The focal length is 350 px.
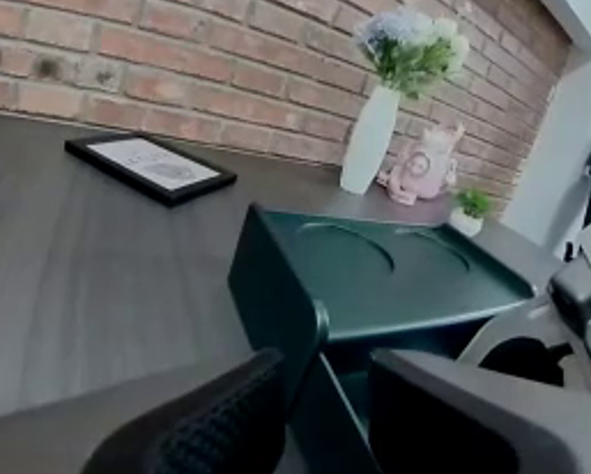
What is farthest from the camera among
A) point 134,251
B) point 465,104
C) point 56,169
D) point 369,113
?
point 465,104

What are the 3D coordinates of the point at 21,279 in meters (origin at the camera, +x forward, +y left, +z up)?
(0.220, 0.196, -0.035)

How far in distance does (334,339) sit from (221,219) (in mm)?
258

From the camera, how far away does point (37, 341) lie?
0.610 ft

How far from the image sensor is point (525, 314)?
7.06 inches

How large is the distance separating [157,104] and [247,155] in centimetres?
19.3

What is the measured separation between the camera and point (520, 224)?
1241 millimetres

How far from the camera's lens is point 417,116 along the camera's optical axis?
820mm

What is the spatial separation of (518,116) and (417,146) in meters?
0.608

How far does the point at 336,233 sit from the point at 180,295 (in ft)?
0.447

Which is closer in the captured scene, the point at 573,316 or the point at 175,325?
the point at 573,316

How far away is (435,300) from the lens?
0.240 metres

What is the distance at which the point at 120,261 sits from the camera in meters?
0.280

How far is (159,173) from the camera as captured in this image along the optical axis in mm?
434

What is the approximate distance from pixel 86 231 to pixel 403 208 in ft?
1.816

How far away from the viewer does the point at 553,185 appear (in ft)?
3.680

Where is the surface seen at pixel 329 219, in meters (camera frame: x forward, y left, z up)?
(0.302, -0.030, 0.015)

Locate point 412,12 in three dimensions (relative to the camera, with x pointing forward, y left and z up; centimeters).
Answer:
(47.2, -18.7, 36.2)

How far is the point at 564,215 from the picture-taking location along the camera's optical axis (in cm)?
114.0

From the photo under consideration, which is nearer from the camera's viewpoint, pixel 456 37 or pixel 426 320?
pixel 426 320

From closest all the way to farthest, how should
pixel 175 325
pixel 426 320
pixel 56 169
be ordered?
pixel 426 320 < pixel 175 325 < pixel 56 169

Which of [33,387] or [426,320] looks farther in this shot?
[426,320]

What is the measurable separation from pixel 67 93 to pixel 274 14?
38.4 centimetres
